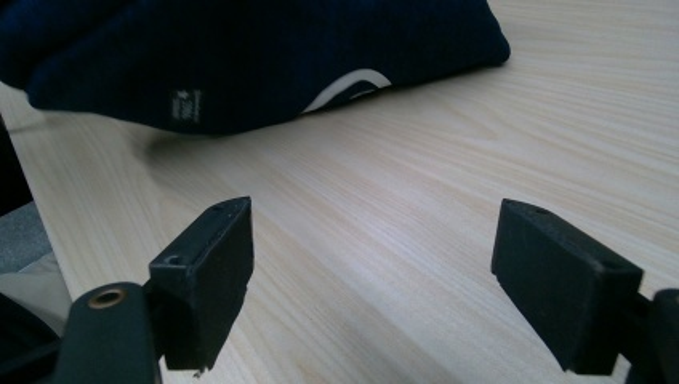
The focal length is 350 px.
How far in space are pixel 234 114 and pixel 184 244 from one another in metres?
0.207

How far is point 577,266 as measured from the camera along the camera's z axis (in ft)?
0.220

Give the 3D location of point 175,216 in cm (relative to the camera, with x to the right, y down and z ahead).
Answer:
(-10.4, 1.6, 22.2)

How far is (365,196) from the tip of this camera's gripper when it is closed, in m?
0.091

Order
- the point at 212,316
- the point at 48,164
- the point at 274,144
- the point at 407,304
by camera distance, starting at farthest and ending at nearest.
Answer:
the point at 48,164, the point at 274,144, the point at 407,304, the point at 212,316

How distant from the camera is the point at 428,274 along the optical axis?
0.163 meters

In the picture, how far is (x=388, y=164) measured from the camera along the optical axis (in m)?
0.218

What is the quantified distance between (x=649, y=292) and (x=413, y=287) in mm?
92

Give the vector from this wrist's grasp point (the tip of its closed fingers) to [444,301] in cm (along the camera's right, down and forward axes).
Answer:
(3.7, 4.2, 4.0)

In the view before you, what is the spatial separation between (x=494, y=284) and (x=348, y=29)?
0.184 metres

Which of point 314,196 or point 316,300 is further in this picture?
point 314,196

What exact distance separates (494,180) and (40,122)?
428 mm

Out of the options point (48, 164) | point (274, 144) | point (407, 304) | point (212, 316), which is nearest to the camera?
point (212, 316)

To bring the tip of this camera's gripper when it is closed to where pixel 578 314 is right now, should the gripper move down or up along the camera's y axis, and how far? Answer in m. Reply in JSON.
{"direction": "down", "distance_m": 0.017}

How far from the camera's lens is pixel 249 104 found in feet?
0.851

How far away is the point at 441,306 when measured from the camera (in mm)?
151

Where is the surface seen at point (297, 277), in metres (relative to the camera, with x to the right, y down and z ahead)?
(-0.021, 0.043, 0.175)

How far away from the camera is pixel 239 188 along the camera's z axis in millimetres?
229

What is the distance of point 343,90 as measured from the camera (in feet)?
0.854

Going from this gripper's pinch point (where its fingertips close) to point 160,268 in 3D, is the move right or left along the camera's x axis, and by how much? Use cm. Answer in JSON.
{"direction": "left", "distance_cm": 4.2}

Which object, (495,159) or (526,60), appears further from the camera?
(526,60)

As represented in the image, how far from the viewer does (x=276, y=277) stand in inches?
6.97

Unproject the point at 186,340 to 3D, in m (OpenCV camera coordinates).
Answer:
(-0.030, 0.029, 0.068)

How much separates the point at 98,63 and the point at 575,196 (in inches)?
10.84

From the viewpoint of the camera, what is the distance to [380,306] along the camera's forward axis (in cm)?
15.7

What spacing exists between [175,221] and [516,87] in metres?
0.250

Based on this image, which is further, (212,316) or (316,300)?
(316,300)
